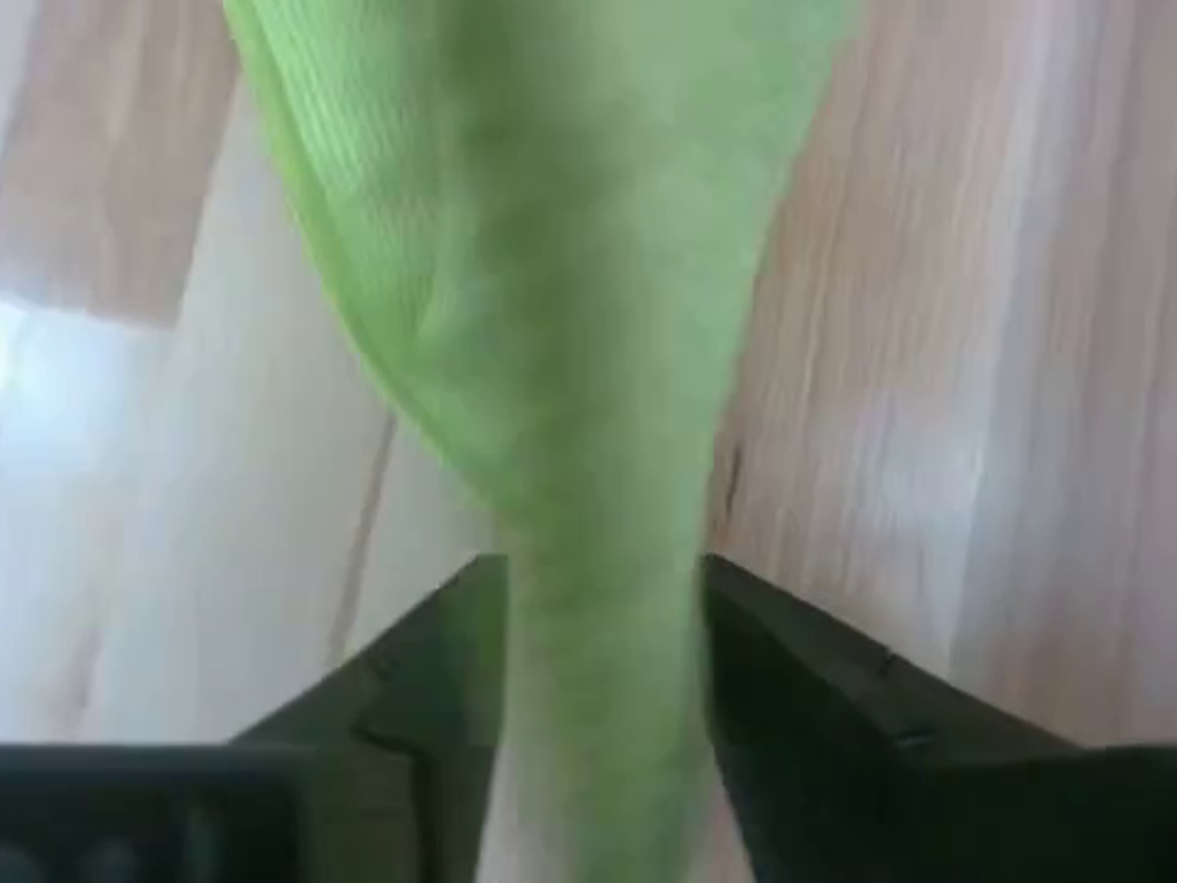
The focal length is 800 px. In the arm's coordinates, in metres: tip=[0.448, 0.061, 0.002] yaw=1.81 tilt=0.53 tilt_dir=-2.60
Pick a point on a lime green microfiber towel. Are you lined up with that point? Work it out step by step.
Lime green microfiber towel: at (535, 148)
Going straight down, the gripper lands at: (601, 581)
Error right in the image ≈ -0.009 m
Error up in the image ≈ 0.065 m
Image right, in the arm's axes = (cos(yaw), sin(yaw)) = (cos(1.81), sin(1.81)) = (-0.237, 0.972)
Image up, in the arm's axes = (-sin(yaw), cos(yaw)) = (-0.972, -0.237)
Move = error right × image right + error up × image up = -0.009 × (-0.237, 0.972) + 0.065 × (-0.972, -0.237) = (-0.061, -0.024) m
Target = tip + move = (0.448, 0.061) + (-0.061, -0.024) = (0.387, 0.037) m
Length of the move = √((-0.061)² + (-0.024)²) = 0.066 m
Lined up (within 0.02 m)? 0.066 ≥ 0.02, so no
